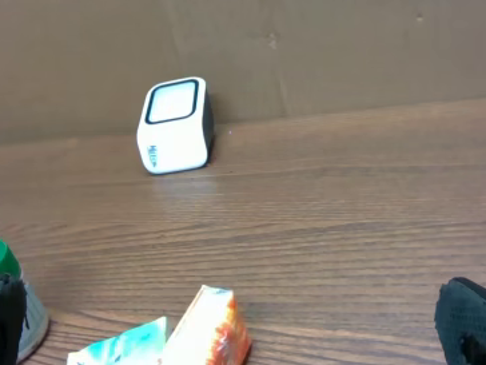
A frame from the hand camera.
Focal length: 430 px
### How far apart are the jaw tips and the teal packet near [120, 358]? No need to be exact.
0.23 m

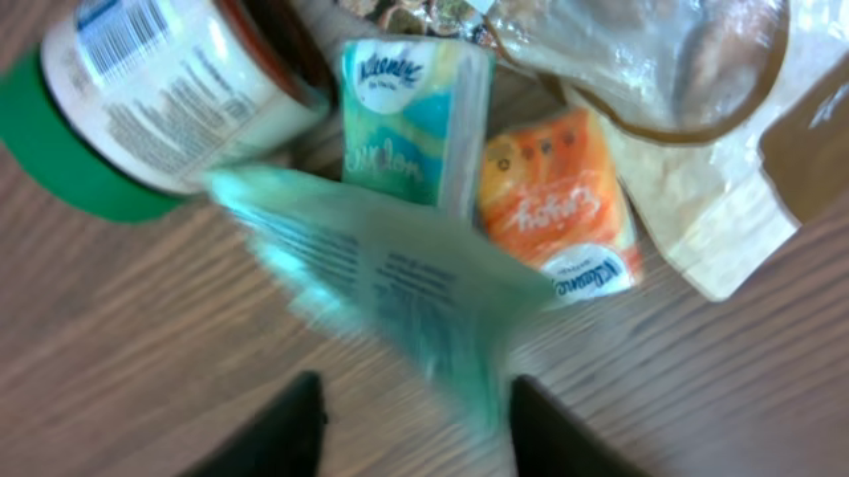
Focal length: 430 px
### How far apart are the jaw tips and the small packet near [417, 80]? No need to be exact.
0.10 m

